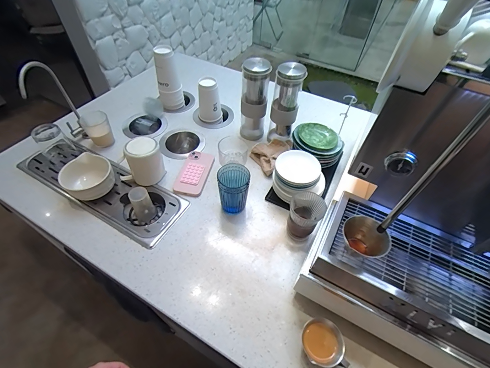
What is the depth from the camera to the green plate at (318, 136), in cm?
76.0
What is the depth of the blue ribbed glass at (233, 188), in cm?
65.3
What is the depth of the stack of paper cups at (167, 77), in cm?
90.8
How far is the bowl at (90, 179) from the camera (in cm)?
68.0
